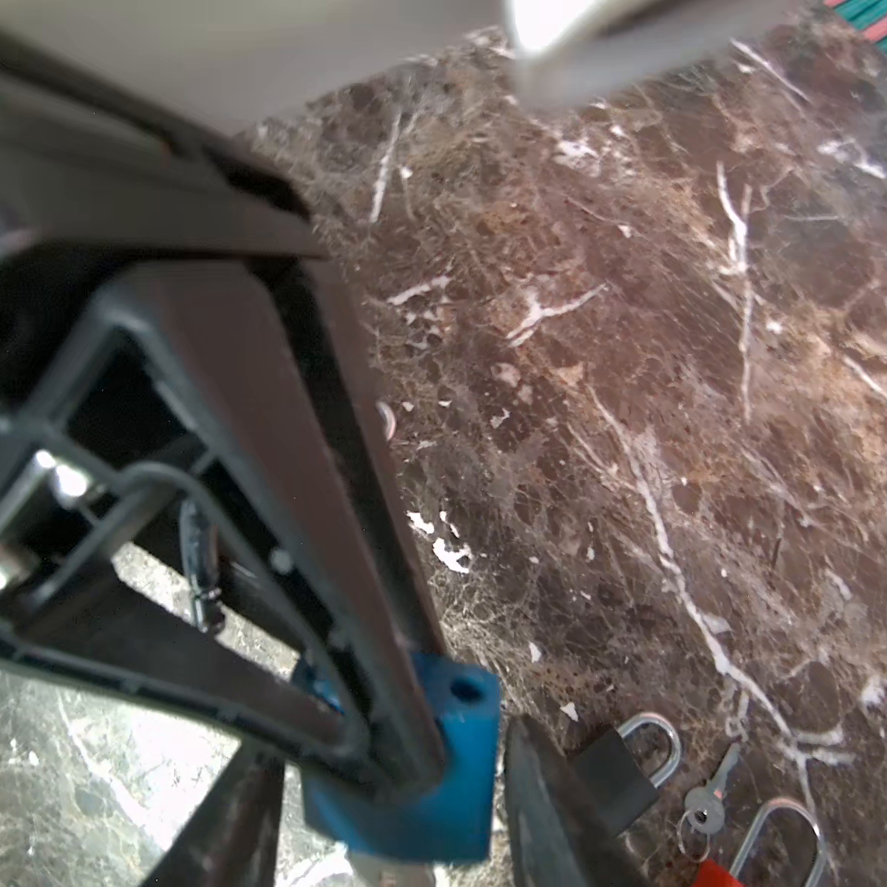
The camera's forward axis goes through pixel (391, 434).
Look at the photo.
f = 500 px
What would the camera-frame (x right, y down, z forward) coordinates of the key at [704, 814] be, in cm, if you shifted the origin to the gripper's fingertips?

13.9, 9.6, 12.5

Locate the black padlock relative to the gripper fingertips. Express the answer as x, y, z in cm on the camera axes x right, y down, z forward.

10.2, 8.3, 11.9

